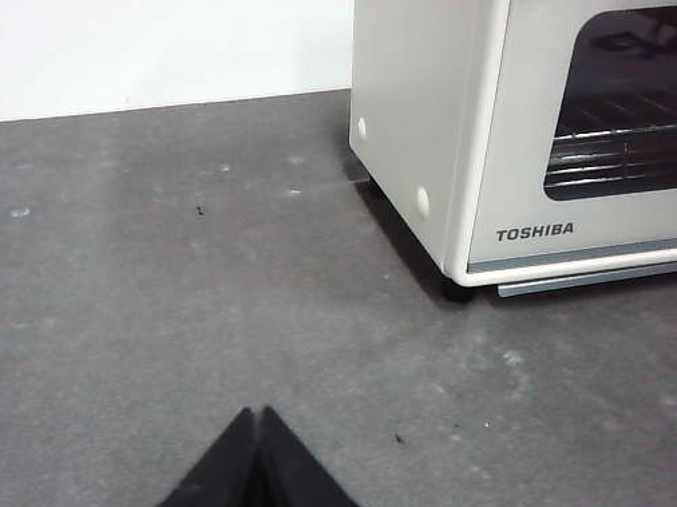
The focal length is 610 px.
Approach-axis distance from fingertips to the oven at x=463, y=117, please. A rough figure will do. Use a full sentence.
Ignoring sideways offset, the oven at x=463, y=117 is ahead of the fingertips along the approach axis by 185 mm.

Does the direction the gripper faces take it within 45 mm of the oven at x=463, y=117? (yes/no)
no

